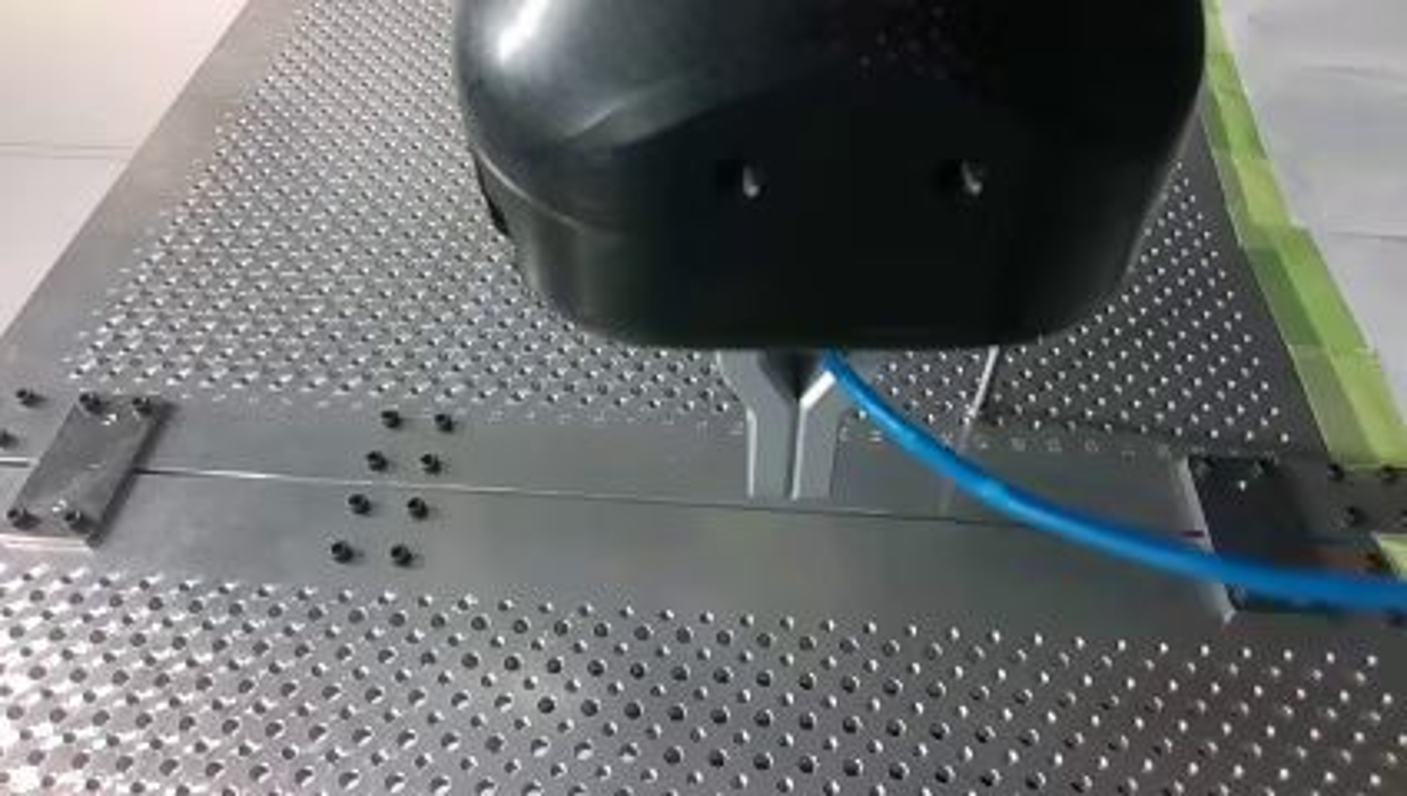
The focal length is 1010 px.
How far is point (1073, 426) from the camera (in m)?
0.581
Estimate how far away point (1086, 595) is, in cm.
50.7
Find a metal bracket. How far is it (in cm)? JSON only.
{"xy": [54, 515], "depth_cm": 52.4}
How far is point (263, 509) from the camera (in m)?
0.534
